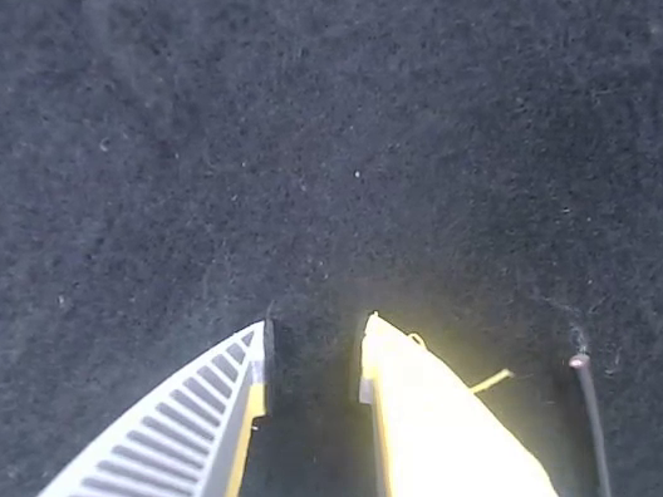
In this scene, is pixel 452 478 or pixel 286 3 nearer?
pixel 452 478

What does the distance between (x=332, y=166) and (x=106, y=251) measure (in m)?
0.049

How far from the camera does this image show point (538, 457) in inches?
5.43

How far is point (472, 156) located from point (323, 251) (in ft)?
0.127

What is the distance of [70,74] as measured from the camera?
0.110 meters

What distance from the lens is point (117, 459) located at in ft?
0.273

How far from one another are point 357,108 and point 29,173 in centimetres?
6.6

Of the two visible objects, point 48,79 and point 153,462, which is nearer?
point 153,462

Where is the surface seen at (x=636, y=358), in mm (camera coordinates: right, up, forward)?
(73, -26, 138)

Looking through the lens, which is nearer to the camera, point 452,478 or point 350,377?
point 452,478

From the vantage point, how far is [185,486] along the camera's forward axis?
0.080 metres

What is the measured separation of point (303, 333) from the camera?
125 millimetres

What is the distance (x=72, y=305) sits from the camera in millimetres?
116

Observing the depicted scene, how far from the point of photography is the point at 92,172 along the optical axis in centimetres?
11.3

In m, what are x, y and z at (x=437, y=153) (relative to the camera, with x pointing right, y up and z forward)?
(0.023, 0.020, 0.124)

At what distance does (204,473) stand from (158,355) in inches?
1.71

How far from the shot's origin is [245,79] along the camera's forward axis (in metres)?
0.116

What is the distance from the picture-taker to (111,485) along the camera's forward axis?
7.9cm

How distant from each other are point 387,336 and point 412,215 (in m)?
0.027

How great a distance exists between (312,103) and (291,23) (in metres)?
0.016

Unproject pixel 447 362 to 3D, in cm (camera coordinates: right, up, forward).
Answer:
(2.7, -2.6, 13.1)
